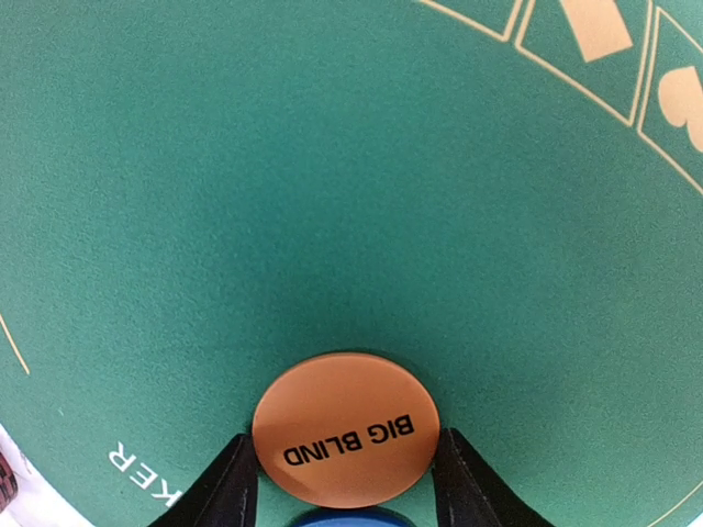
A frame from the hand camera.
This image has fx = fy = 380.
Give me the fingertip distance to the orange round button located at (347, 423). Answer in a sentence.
The Euclidean distance from the gripper fingertips to the orange round button located at (347, 423) is 12 mm.
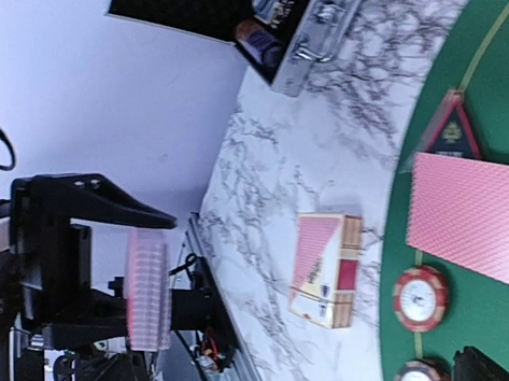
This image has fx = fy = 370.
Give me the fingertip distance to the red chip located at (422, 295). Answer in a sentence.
The Euclidean distance from the gripper fingertips to the red chip located at (422, 295) is 144 mm.
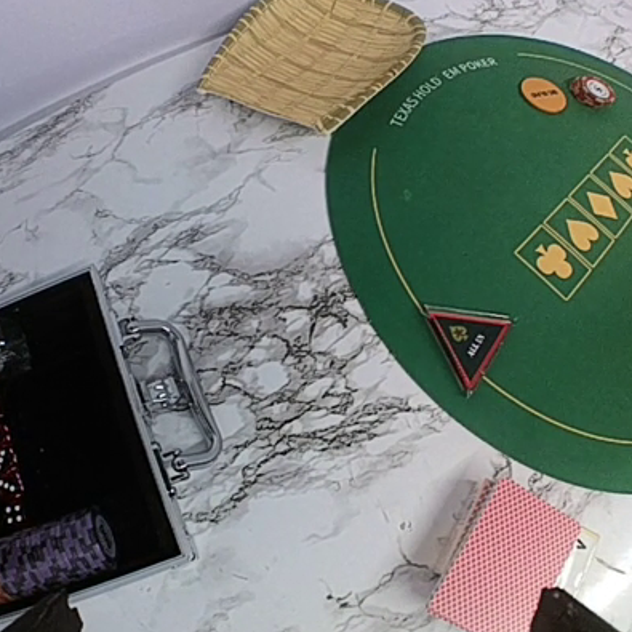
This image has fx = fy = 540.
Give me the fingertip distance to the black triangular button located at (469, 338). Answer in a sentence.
The Euclidean distance from the gripper fingertips to the black triangular button located at (469, 338) is 298 mm.
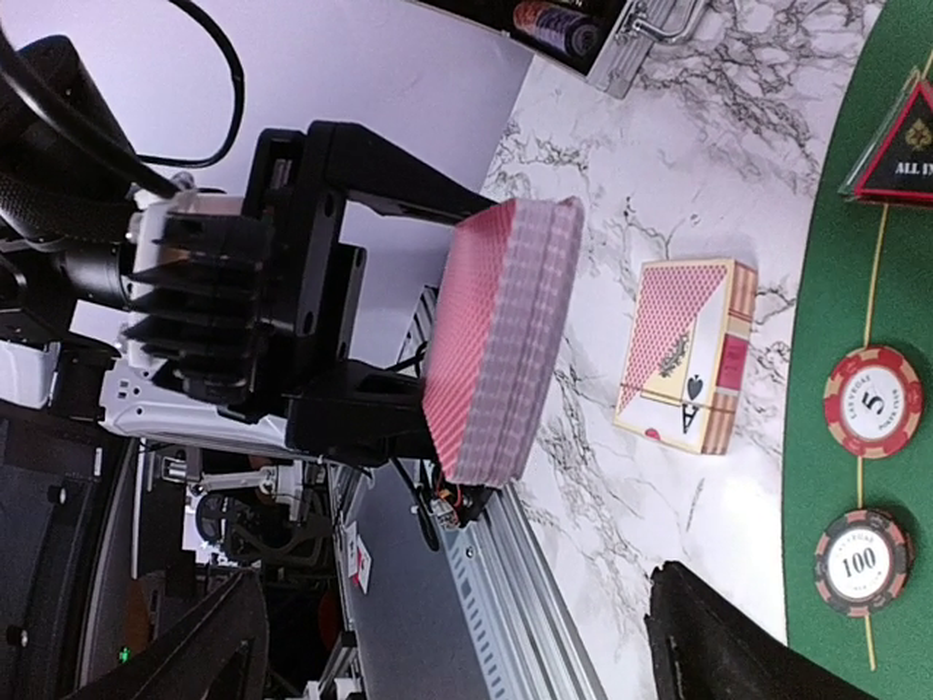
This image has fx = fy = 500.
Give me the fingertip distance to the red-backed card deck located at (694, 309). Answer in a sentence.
The Euclidean distance from the gripper fingertips to the red-backed card deck located at (694, 309) is 182 mm.
